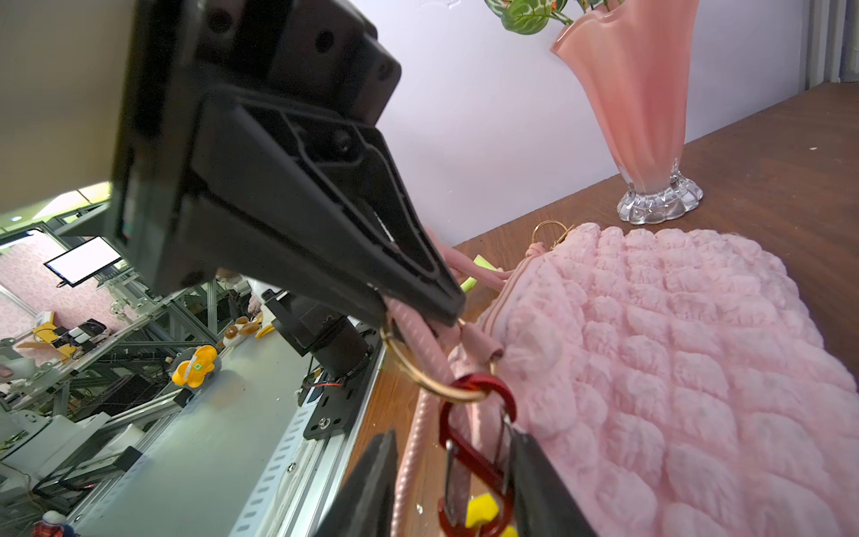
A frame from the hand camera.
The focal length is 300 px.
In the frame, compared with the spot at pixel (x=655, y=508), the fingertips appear higher.
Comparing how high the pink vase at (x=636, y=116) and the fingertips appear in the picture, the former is higher.
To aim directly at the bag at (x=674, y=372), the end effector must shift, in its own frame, down.
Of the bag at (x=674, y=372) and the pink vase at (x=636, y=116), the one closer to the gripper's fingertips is the bag.
